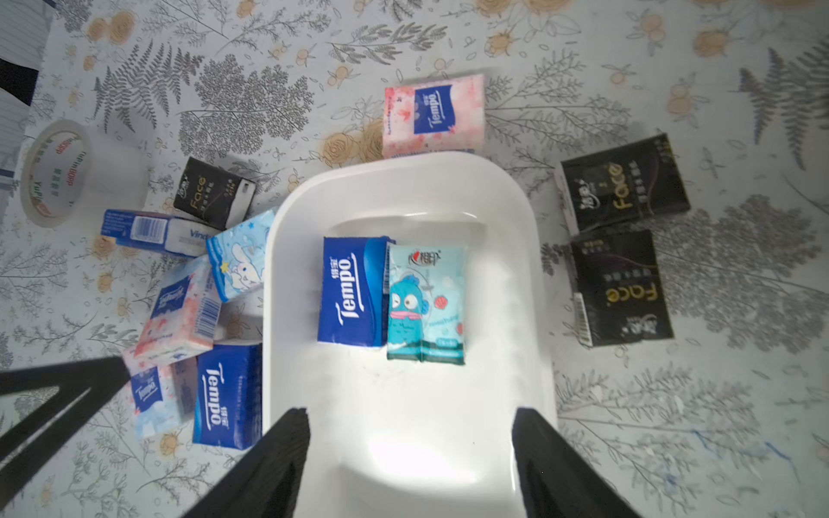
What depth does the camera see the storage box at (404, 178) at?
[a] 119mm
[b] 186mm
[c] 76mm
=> b
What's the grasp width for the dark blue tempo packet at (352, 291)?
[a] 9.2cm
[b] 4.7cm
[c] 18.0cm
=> b
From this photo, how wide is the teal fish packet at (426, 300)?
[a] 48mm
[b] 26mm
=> a
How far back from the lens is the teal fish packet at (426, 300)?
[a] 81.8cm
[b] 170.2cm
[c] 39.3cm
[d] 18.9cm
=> d
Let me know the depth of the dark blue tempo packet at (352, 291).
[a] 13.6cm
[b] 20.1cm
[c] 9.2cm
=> b
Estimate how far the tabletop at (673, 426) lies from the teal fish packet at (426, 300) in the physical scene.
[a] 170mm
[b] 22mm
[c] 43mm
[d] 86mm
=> a
